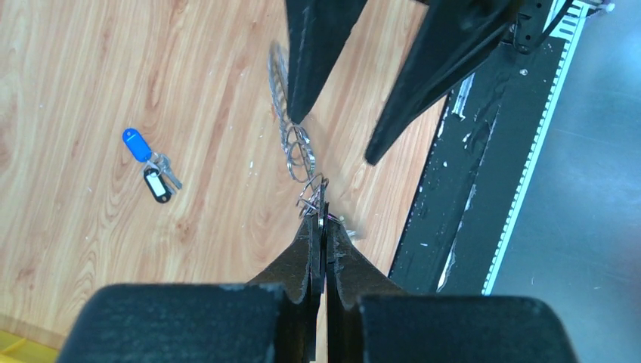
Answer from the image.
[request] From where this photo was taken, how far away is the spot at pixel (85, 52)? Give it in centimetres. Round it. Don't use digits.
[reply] forty-two centimetres
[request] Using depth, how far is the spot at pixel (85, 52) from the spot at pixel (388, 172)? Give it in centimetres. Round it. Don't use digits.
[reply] forty-two centimetres
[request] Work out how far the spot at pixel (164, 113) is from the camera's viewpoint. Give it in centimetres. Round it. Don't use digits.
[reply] forty-two centimetres
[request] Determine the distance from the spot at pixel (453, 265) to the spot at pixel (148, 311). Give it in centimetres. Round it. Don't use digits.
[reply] forty-three centimetres
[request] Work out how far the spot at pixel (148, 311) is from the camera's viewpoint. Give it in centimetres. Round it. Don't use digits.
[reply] three centimetres
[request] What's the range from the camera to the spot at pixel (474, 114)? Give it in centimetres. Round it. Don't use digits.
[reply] forty-one centimetres
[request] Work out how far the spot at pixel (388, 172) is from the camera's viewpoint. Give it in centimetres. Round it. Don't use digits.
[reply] forty-two centimetres
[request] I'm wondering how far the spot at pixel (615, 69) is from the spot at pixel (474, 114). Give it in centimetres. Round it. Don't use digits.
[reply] eighteen centimetres
